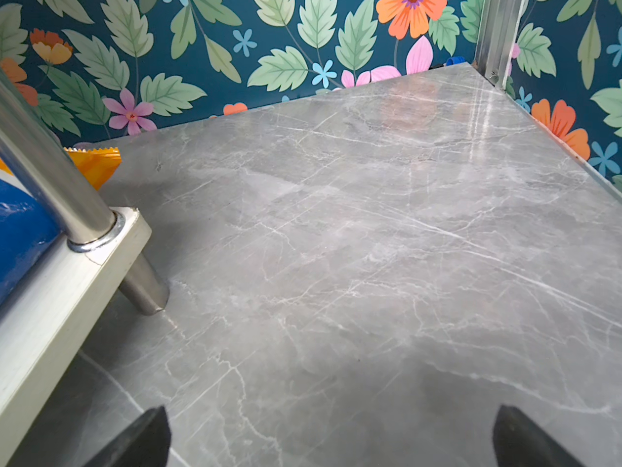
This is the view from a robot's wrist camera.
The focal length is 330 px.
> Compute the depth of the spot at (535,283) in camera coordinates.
roughly 19.7 cm
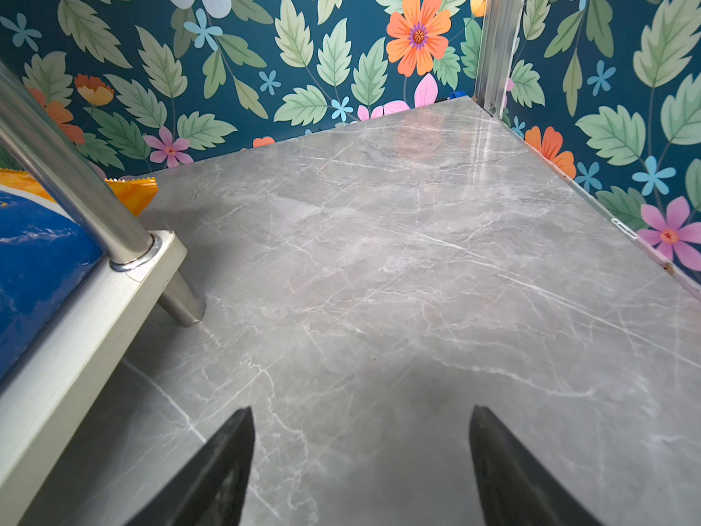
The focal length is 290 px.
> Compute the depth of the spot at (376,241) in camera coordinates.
roughly 25.6 cm
